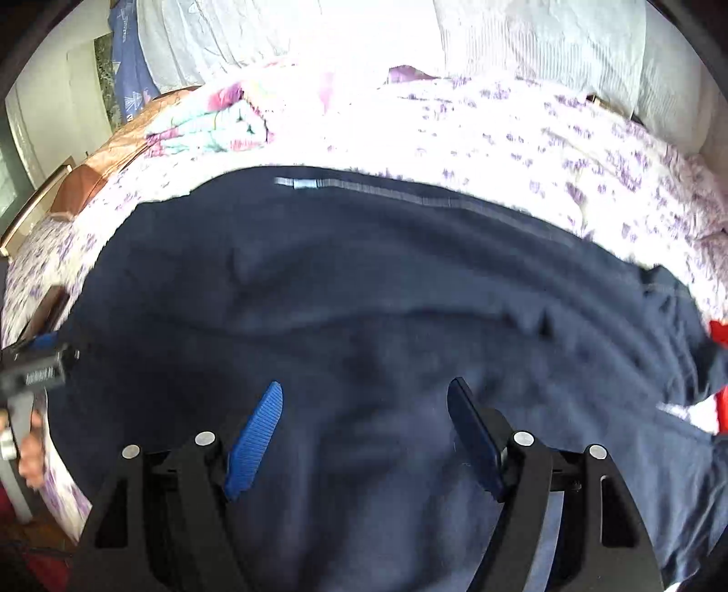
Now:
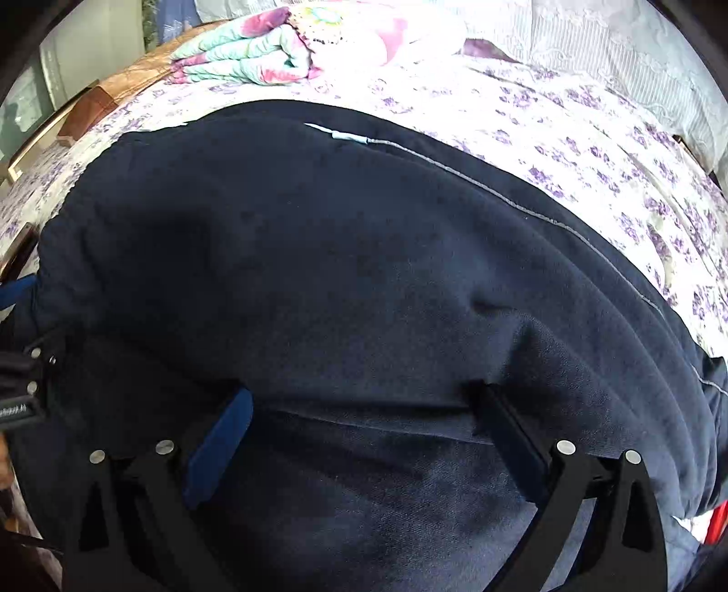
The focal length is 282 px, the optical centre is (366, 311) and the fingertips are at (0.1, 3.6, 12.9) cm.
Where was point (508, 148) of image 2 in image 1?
[429, 160]
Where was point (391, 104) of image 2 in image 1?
[332, 150]
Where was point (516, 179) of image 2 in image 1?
[425, 185]
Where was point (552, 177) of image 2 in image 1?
[464, 173]
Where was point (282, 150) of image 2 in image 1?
[264, 203]
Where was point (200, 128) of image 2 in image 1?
[199, 195]
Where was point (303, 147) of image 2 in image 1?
[276, 199]
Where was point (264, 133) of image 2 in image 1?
[250, 193]
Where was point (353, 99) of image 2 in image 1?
[304, 153]
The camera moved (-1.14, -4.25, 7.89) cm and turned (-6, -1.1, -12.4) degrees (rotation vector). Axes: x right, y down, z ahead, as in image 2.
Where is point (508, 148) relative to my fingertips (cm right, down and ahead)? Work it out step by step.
Match in image 1: (429, 160)
Lens distortion: too large to triangulate
Depth by eye ≈ 21.2 cm
Right of the camera ≈ 13.6 cm
Down from the camera ≈ -15.6 cm
From the fingertips = (right, down, depth) - fingertips = (13.6, -15.6, 21.2) - (0.1, 3.6, 12.9) = (13.5, -19.2, 8.3) cm
Between the fingers? no
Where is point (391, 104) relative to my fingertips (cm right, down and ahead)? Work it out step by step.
Match in image 1: (332, 150)
Lens distortion: too large to triangulate
Depth by eye ≈ 22.9 cm
Right of the camera ≈ 2.6 cm
Down from the camera ≈ -21.1 cm
From the fingertips = (right, down, depth) - fingertips = (2.6, -21.1, 22.9) - (0.1, 3.6, 12.9) = (2.5, -24.7, 10.0) cm
Between the fingers? no
